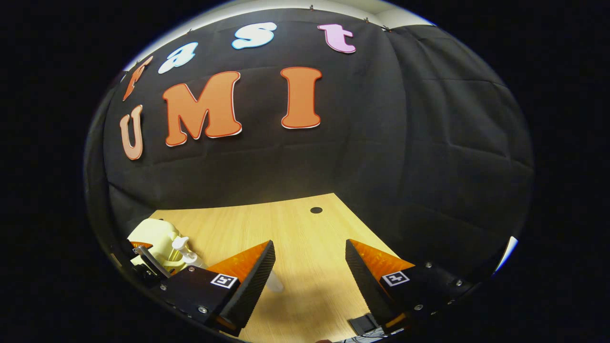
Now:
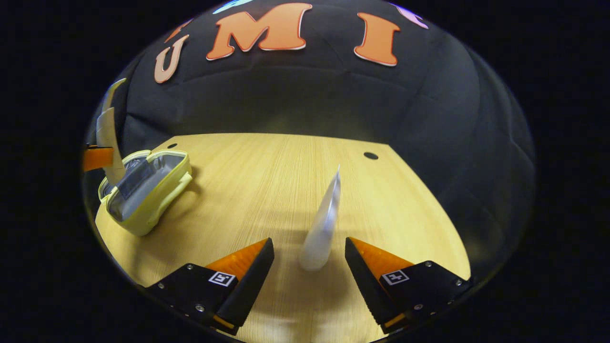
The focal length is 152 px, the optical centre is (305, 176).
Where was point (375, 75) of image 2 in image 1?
[304, 141]
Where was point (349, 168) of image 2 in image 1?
[298, 227]
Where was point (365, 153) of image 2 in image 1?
[311, 209]
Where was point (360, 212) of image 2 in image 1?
[309, 260]
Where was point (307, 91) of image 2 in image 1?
[253, 169]
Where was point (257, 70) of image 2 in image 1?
[210, 157]
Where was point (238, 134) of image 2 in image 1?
[211, 208]
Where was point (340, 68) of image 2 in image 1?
[274, 144]
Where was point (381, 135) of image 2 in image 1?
[325, 186]
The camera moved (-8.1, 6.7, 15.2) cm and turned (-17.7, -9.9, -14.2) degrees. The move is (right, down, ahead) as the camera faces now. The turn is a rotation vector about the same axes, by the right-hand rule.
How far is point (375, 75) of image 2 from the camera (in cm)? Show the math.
Same point in image 1: (304, 141)
Lens distortion: too large to triangulate
Depth by eye ≈ 36.8 cm
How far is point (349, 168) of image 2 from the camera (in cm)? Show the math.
Same point in image 1: (298, 227)
Lens distortion: too large to triangulate
Depth by eye ≈ 40.9 cm
